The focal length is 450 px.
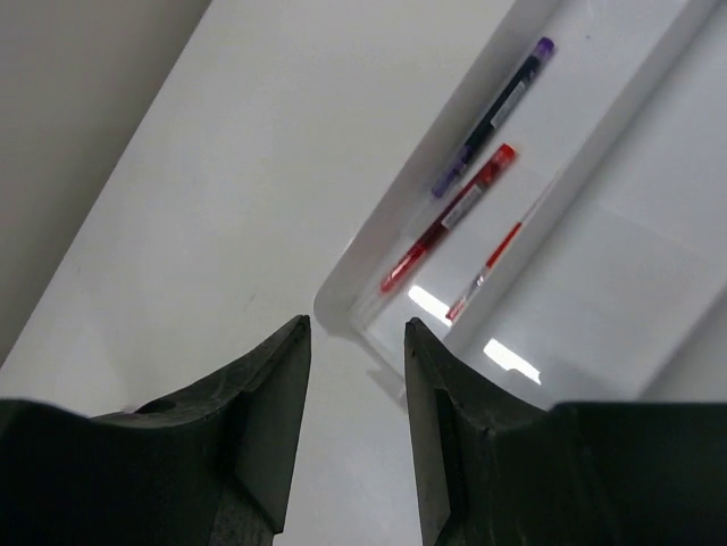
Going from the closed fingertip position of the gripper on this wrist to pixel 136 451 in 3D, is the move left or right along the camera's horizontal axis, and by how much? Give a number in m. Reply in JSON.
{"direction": "left", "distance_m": 0.019}

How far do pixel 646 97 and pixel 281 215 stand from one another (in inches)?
9.84

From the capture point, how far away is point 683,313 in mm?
195

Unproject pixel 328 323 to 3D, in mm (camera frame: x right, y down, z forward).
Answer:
(-29, 35, 291)

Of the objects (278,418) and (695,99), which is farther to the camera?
(695,99)

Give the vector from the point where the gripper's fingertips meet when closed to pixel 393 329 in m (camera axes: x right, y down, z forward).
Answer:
(0.018, 0.017, 0.122)

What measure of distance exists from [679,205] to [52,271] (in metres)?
0.674

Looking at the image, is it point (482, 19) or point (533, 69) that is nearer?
point (533, 69)

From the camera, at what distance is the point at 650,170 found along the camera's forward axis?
0.216 metres

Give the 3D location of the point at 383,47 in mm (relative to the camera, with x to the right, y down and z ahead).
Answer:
(7, -167, 334)

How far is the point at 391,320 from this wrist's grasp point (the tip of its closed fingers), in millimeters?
125

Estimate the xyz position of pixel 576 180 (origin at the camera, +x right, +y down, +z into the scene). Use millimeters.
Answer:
(103, -45, 224)

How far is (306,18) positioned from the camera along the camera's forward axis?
1.289ft

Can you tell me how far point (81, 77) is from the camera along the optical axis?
1.613 ft

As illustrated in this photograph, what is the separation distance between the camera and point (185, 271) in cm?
39.8

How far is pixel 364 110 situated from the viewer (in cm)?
32.9

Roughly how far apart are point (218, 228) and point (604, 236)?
0.991 feet

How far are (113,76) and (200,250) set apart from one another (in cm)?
27.9

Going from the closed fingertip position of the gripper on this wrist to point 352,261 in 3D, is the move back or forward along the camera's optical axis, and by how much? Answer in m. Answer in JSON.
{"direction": "forward", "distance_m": 0.123}

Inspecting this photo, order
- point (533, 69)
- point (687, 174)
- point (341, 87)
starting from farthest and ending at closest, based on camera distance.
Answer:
1. point (341, 87)
2. point (533, 69)
3. point (687, 174)

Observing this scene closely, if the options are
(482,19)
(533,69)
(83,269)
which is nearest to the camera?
(533,69)

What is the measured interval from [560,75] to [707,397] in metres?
0.180

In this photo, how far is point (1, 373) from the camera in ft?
1.796

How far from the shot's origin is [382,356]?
0.271m

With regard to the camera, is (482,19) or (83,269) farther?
(83,269)

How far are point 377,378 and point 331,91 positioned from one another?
0.226m

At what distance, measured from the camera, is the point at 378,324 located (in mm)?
277
